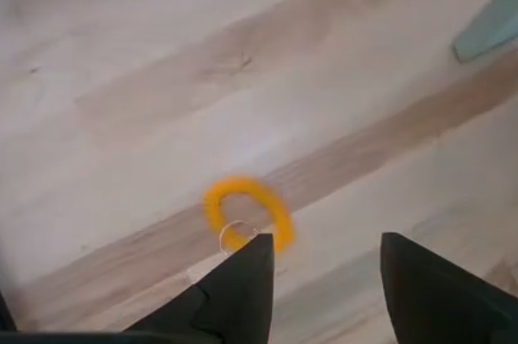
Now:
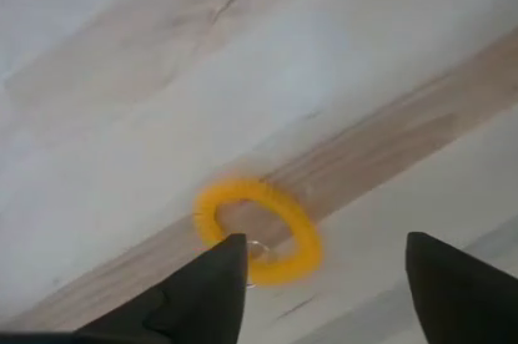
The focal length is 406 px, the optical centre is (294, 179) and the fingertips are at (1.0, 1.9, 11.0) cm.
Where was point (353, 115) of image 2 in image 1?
[320, 143]
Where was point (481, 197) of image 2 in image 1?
[405, 203]
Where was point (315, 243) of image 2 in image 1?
[291, 228]
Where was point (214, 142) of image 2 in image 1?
[223, 153]
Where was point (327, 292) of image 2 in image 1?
[298, 265]
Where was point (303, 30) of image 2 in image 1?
[292, 87]
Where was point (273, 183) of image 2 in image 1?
[263, 184]
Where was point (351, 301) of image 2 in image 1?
[315, 272]
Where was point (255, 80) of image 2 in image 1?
[256, 114]
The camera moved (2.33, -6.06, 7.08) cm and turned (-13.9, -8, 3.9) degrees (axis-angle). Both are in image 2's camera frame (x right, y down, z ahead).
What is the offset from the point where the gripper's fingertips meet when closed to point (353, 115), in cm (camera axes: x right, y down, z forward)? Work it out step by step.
Same point in image 1: (320, 143)
Lens distortion: small
Corrected for the turn = (320, 143) rotated by (13.9, 8, -3.9) degrees = (375, 34)
Disparity in y = 34 - 115 = -81 px
Pixels from centre = 34 - 179 = -145 px
Depth = (focal length * move down - pixels from centre * move ahead) / disparity = (406 * (-6.06) - (-145) * 7.08) / (-81) = (-2460.36 - (-1026.6)) / (-81) = -1433.76 / (-81) = 17.7 cm
Right of the camera = (x - centre x) * depth / focal length = (353 - 294) * 17.7 / 406 = 2.6 cm
Down from the camera = (y - centre y) * depth / focal length = (115 - 179) * 17.7 / 406 = -2.8 cm
Offset = (right, down, depth) - fingertips = (2.6, -2.8, 17.7) - (1.0, 1.9, 11.0) = (1.6, -4.7, 6.7) cm
Between the fingers? no
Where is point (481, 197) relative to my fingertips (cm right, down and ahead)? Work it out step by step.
Same point in image 1: (405, 203)
Lens distortion: small
Corrected for the turn = (405, 203) rotated by (13.9, 8, -3.9) degrees = (470, 92)
Disparity in y = 92 - 197 = -105 px
Pixels from centre = 92 - 179 = -87 px
Depth = (focal length * move down - pixels from centre * move ahead) / disparity = (406 * (-6.06) - (-87) * 7.08) / (-105) = (-2460.36 - (-615.96)) / (-105) = -1844.4 / (-105) = 17.6 cm
Right of the camera = (x - centre x) * depth / focal length = (481 - 294) * 17.6 / 406 = 8.1 cm
Down from the camera = (y - centre y) * depth / focal length = (197 - 179) * 17.6 / 406 = 0.8 cm
Offset = (right, down, depth) - fingertips = (8.1, 0.8, 17.6) - (1.0, 1.9, 11.0) = (7.1, -1.1, 6.6) cm
Between the fingers? no
